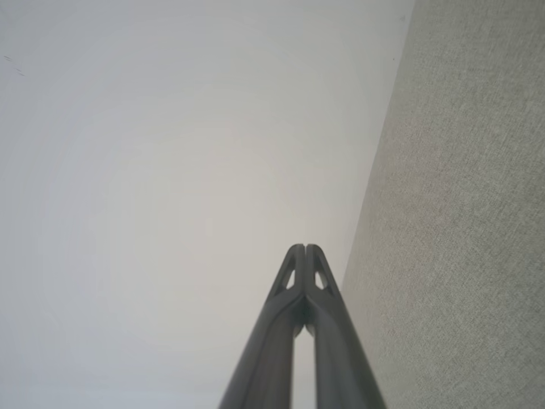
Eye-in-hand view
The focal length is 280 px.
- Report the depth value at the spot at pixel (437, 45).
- Around 22.8 cm.
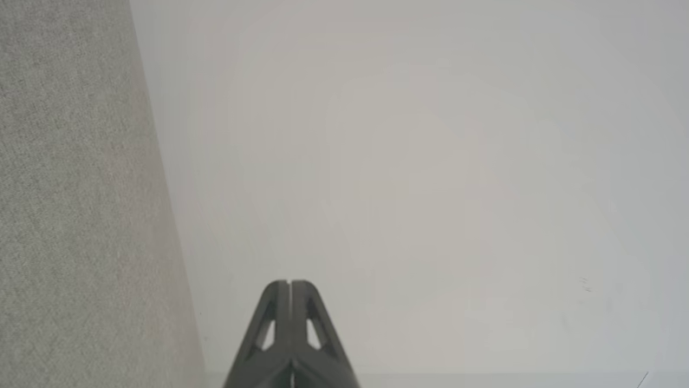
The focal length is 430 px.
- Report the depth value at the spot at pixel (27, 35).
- Around 18.6 cm.
